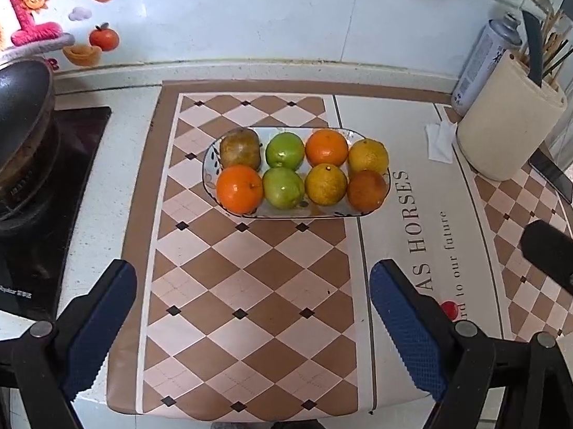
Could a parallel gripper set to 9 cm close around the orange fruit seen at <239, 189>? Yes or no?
yes
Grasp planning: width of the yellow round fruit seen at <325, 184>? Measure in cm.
about 5.5 cm
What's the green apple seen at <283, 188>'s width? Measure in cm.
about 5.3 cm
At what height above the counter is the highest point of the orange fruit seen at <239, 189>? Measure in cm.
about 6.9 cm
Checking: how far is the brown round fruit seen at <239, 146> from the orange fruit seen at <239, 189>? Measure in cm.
about 6.4 cm
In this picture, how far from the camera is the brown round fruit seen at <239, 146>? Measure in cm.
about 42.7 cm
